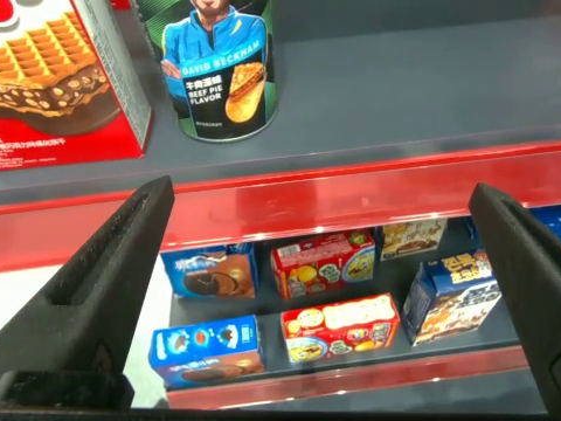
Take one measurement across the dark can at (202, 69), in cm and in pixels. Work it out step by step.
True size ~ 6.1 cm
Opposite edges: (161, 72), (272, 66)
Size in the image = sqrt((272 - 161)**2 + (72 - 66)**2) = 111 px
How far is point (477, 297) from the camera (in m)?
0.473
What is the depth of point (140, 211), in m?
0.105
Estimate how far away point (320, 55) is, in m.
0.292
